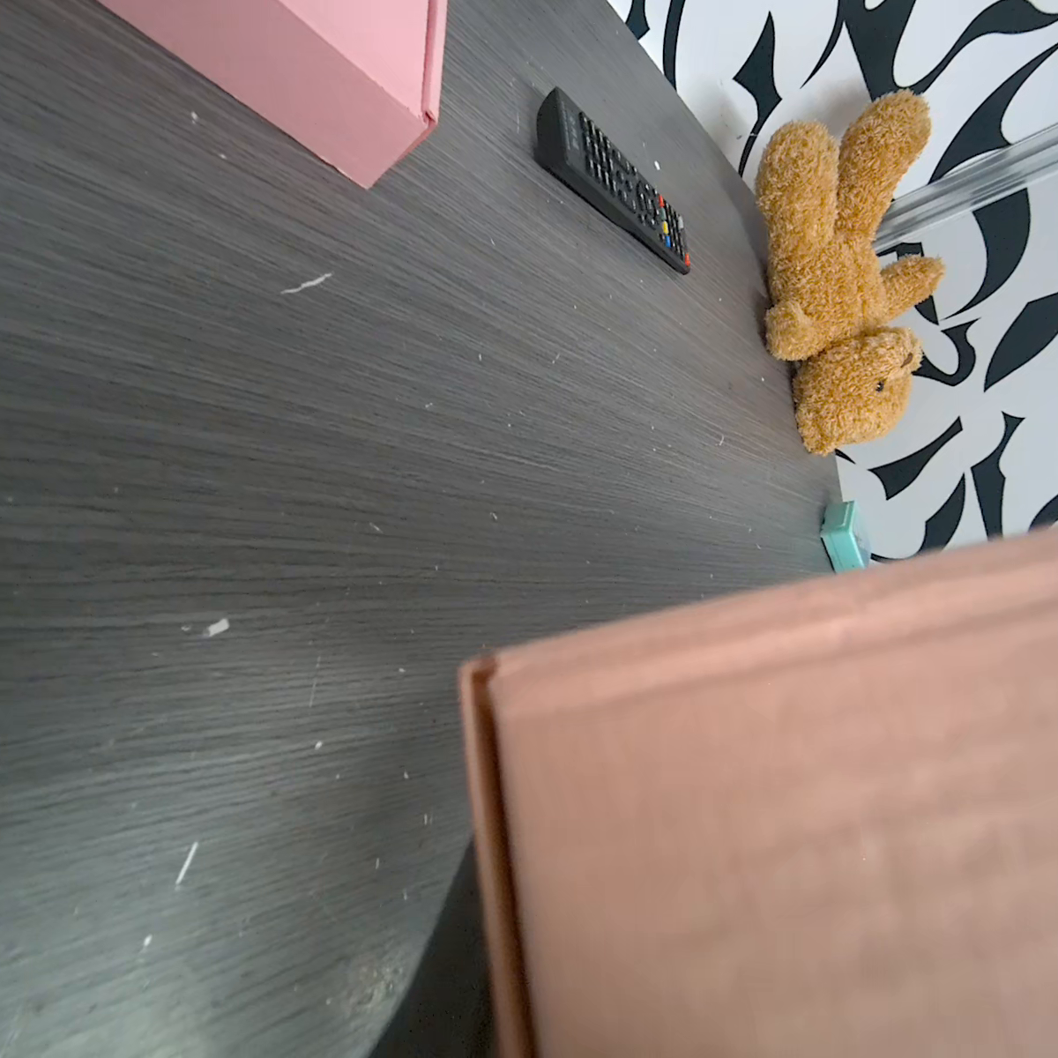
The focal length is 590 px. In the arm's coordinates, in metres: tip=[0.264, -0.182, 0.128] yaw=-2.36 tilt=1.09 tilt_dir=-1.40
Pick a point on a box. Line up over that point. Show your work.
Box: at (336, 68)
Where the gripper would land: (227, 799)
Error right in the picture ≈ -0.019 m (measured in the arm's xy plane; from this camera angle, the point appears right of the landing spot)
Error up in the picture ≈ 0.212 m
Picture right, in the arm's axes = (cos(yaw), sin(yaw)) = (cos(-2.36), sin(-2.36)) = (-0.710, -0.704)
Picture up, in the arm's axes = (-sin(yaw), cos(yaw)) = (0.704, -0.710)
Move = error right × picture right + error up × picture up = -0.019 × (-0.710, -0.704) + 0.212 × (0.704, -0.710) = (0.163, -0.137) m
New position = tip + move = (0.264, -0.182) + (0.163, -0.137) = (0.427, -0.319) m
Length of the move = √(0.163² + (-0.137)²) = 0.213 m
Already lined up (within 0.02 m)? 0.213 ≥ 0.02, so no
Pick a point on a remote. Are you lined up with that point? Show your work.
Remote: at (577, 152)
Where the gripper would land: (227, 799)
Error right in the picture ≈ 0.124 m
Error up in the picture ≈ 0.305 m
Picture right, in the arm's axes = (cos(yaw), sin(yaw)) = (cos(-2.36), sin(-2.36)) = (-0.710, -0.704)
Picture up, in the arm's axes = (-sin(yaw), cos(yaw)) = (0.704, -0.710)
Move = error right × picture right + error up × picture up = 0.124 × (-0.710, -0.704) + 0.305 × (0.704, -0.710) = (0.127, -0.304) m
New position = tip + move = (0.264, -0.182) + (0.127, -0.304) = (0.391, -0.486) m
Length of the move = √(0.127² + (-0.304)²) = 0.329 m
Lined up (within 0.02 m)? 0.329 ≥ 0.02, so no
